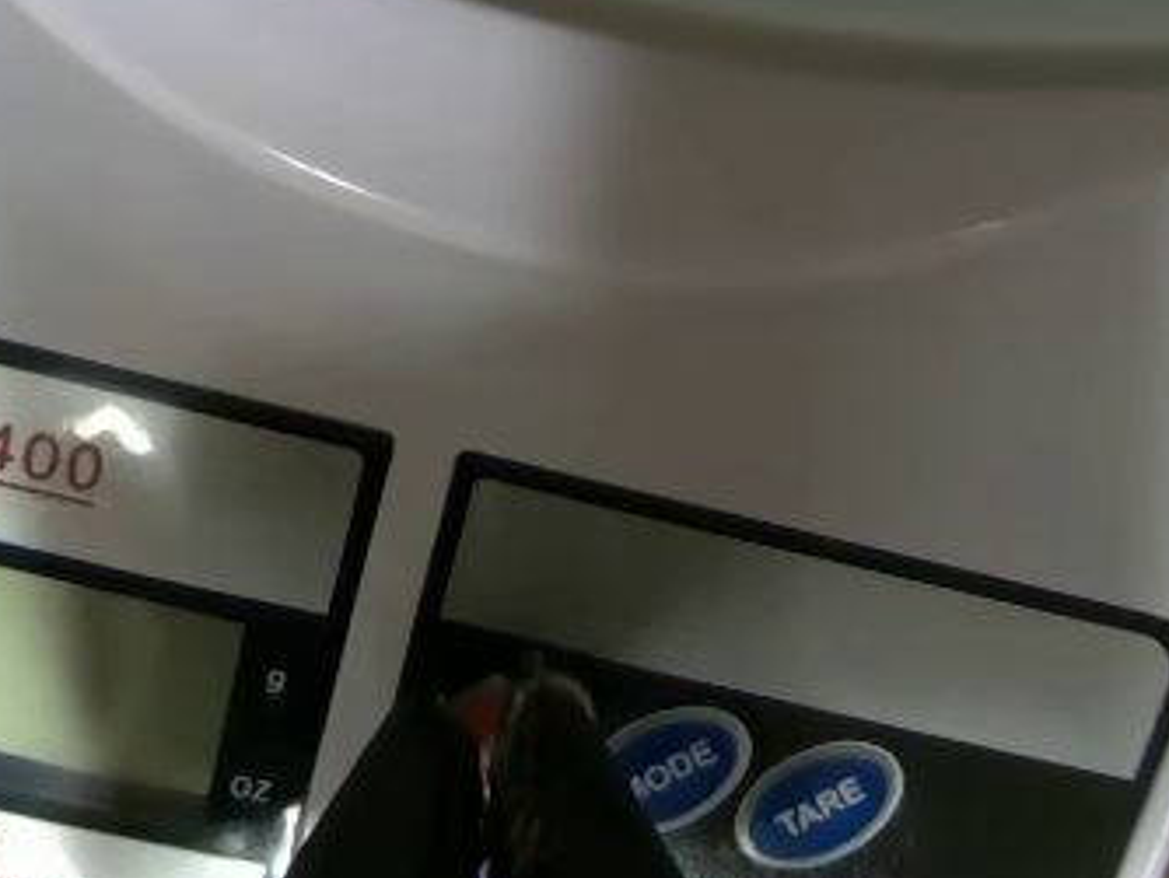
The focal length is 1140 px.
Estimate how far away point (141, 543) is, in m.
0.096
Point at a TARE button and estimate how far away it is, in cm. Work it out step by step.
Position in the image: (820, 799)
Opposite edges: (740, 845), (897, 767)
Size in pixels = sqrt((897 - 740)^2 + (845 - 767)^2) = 175 px
True size: about 1.6 cm
Distance from the camera = focal length * true size / size in pixels = 1140 * 1.6 / 175 = 10.4 cm
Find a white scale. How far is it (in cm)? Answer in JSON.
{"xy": [68, 432], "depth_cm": 9.4}
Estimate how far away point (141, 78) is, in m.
0.090
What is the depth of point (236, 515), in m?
0.096
